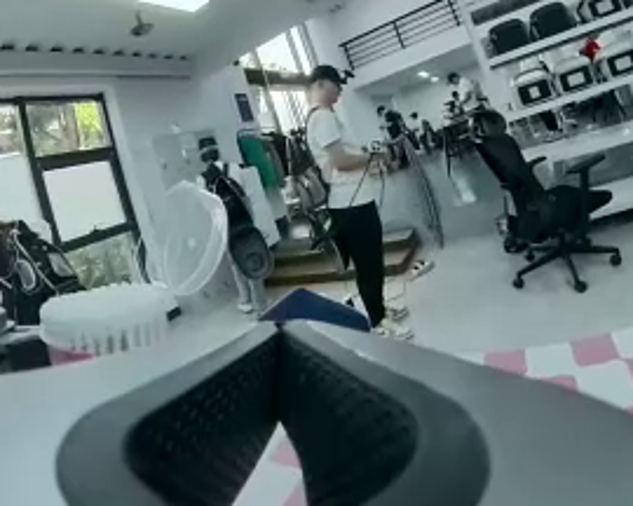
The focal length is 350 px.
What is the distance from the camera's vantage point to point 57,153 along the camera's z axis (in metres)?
2.866

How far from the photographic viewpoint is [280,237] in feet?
15.781

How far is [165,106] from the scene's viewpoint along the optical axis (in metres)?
3.670

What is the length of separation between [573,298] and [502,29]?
1.822 m

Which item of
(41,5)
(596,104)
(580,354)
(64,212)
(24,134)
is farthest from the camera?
(596,104)

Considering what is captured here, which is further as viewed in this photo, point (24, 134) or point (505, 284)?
point (24, 134)

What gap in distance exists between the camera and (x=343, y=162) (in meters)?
1.899

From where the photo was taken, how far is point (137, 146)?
337.3cm

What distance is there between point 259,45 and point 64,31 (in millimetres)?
2056

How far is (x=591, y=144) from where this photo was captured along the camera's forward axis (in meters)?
2.141

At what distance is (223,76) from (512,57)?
3.843 m

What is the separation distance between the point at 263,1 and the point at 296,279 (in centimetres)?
291.8

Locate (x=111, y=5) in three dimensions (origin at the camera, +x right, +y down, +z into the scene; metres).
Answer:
(-1.679, -1.923, 2.102)

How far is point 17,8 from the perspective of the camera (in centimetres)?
160.7

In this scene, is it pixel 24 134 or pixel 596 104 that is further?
pixel 596 104

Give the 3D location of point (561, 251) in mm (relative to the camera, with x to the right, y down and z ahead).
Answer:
(1501, 62, 2018)

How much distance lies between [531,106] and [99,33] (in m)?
3.712

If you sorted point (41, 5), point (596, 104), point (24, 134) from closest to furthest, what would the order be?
point (41, 5) → point (24, 134) → point (596, 104)

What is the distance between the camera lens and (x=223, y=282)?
3625 millimetres

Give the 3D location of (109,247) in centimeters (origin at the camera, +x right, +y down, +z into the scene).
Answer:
(-217.2, 2.6, 343.1)

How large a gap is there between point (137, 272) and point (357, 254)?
272.5cm

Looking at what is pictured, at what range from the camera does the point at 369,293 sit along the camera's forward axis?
221.7cm
